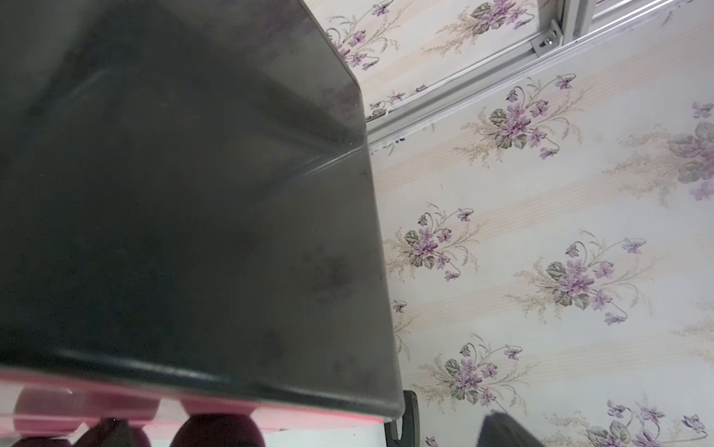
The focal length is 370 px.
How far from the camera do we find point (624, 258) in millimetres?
565

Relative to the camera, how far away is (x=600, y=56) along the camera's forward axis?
0.58m

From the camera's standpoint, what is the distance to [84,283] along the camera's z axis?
2.48 inches

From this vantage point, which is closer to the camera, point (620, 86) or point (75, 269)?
point (75, 269)

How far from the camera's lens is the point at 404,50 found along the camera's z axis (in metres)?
0.52

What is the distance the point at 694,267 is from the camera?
0.54 metres

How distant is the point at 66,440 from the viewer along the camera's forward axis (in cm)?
16.1

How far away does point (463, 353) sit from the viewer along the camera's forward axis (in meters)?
0.64

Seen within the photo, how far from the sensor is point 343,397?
0.411ft

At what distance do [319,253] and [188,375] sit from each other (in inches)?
2.73

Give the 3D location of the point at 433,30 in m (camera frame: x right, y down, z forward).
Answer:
(0.095, -0.234, 0.495)

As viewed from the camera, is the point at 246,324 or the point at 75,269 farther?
the point at 246,324

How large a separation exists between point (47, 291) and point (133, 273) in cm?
1.6

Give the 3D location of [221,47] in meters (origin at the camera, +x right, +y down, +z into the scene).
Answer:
(-0.048, -0.058, 0.124)

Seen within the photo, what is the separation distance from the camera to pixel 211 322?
3.38 inches

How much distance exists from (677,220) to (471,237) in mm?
251

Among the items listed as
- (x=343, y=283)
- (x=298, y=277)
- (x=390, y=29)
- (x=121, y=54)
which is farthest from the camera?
(x=390, y=29)

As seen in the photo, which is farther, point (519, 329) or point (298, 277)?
point (519, 329)

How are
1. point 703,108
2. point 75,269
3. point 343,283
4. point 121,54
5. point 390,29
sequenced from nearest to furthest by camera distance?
point 75,269, point 121,54, point 343,283, point 390,29, point 703,108

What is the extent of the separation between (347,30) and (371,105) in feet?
0.65

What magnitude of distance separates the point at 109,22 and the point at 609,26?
2.134ft

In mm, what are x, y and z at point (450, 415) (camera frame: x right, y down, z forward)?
(151, 301, 643)

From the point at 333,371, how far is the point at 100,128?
96 mm
